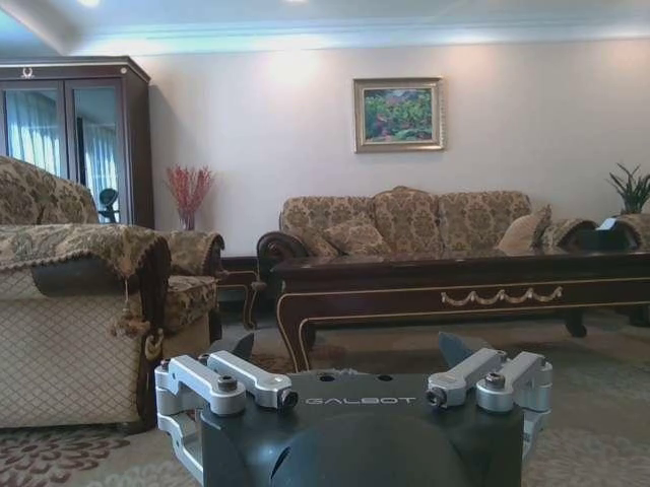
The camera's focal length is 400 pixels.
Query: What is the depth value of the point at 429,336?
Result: 2.40 metres from the camera.
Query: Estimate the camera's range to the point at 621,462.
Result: Roughly 1.03 metres.
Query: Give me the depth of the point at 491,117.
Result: Roughly 3.54 metres.
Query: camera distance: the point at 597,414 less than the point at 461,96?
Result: yes
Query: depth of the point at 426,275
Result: About 1.46 metres.
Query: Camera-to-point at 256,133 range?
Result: Around 3.50 metres.
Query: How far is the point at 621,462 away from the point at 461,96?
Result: Looks like 3.18 metres.
